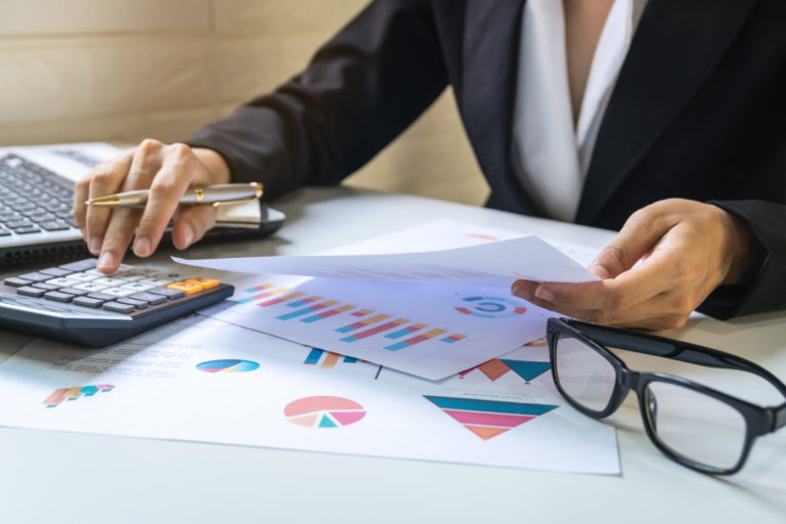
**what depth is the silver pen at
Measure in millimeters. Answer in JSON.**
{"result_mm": 813}

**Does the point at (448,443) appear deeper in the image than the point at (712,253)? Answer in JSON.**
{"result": false}

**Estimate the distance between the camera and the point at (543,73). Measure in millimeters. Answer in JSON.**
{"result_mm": 1038}

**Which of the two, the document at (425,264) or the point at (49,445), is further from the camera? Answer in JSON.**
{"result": "document at (425,264)"}

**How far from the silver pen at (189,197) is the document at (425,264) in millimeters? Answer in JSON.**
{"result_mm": 232}

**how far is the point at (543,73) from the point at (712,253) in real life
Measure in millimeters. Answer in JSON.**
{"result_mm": 359}

